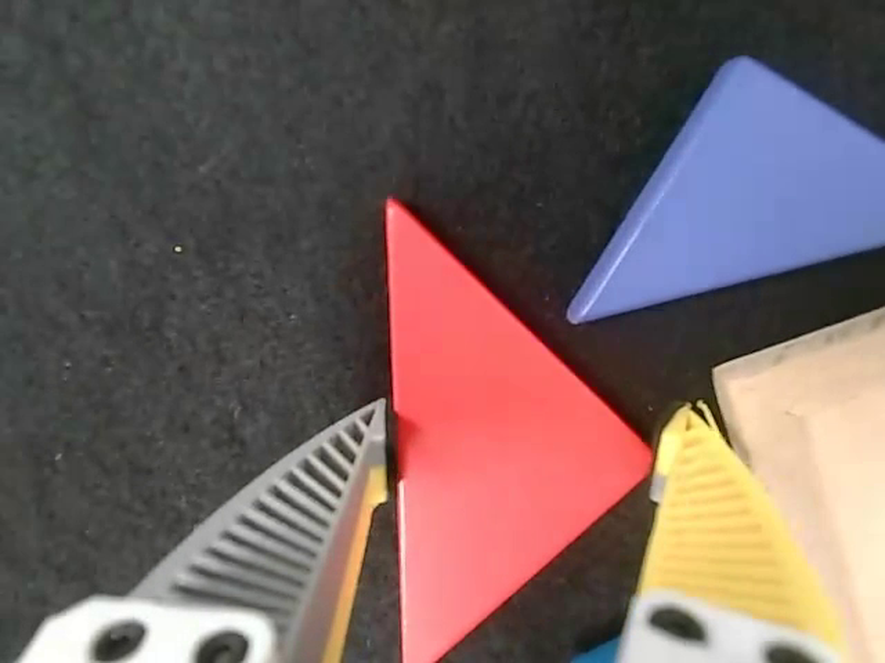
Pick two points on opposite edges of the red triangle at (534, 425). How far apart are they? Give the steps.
True span: about 4.0 cm
Edge pixels: (395, 432), (625, 422)
Span in the image = sqrt((625 - 395)^2 + (432 - 422)^2) = 230 px
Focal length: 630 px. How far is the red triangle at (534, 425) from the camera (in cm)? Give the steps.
Distance from the camera = focal length * true span / span in the image = 630 * 4.0 / 230 = 11.0 cm
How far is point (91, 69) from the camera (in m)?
0.10
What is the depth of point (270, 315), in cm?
10.6
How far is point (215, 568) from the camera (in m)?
0.08
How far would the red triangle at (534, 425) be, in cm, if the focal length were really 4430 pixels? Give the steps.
Distance from the camera = focal length * true span / span in the image = 4430 * 4.0 / 230 = 77.0 cm
